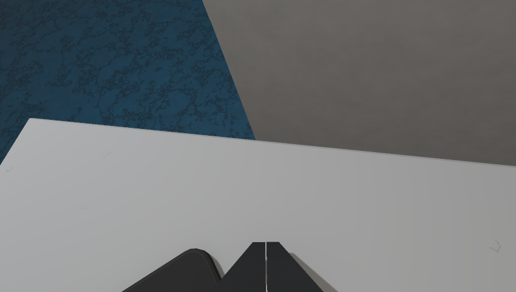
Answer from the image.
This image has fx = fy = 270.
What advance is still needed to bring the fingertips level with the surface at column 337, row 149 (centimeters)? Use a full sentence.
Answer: The surface at column 337, row 149 lies ahead of the gripper tips, along the gripper axis, by 3.1 centimeters.
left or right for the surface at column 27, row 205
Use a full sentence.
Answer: In the photo, the surface at column 27, row 205 is found to the left of the gripper.
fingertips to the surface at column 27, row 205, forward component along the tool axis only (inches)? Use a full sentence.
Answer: The surface at column 27, row 205 lies ahead of the gripper tips, along the gripper axis, by 1.6 inches.
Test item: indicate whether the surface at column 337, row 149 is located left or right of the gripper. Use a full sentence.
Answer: To center on the surface at column 337, row 149, the arm must translate right.
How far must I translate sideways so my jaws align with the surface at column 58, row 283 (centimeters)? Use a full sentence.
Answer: In the left-right direction, the surface at column 58, row 283 is displaced from the claw by 12.1 centimeters left.
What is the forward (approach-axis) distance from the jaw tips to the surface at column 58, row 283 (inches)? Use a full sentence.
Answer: The surface at column 58, row 283 lies ahead of the gripper tips, along the gripper axis, by 0.5 inches.
